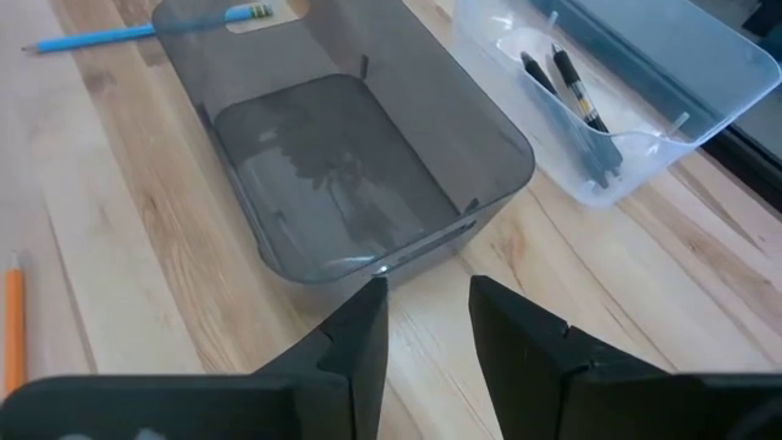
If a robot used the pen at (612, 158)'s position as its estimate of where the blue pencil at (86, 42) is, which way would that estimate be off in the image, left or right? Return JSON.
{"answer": "right"}
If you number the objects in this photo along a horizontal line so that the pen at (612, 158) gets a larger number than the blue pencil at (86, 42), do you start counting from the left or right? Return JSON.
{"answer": "left"}
